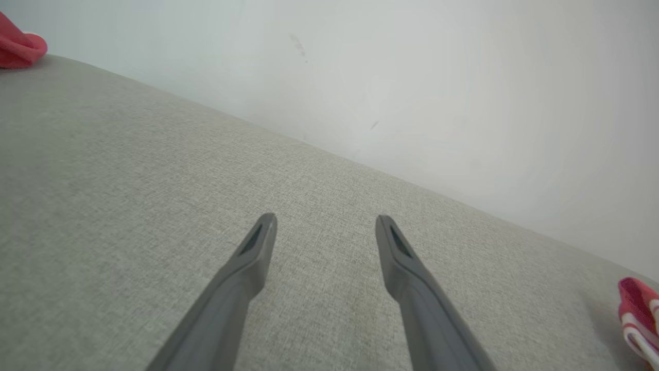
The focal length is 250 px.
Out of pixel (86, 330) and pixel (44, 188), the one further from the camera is pixel (44, 188).
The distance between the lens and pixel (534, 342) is 17 centimetres.
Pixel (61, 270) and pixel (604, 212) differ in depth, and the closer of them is pixel (61, 270).
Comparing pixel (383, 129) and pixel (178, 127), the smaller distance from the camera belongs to pixel (178, 127).
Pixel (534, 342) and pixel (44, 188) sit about 36 centimetres from each other.
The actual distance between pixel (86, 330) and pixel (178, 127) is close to 23 centimetres.
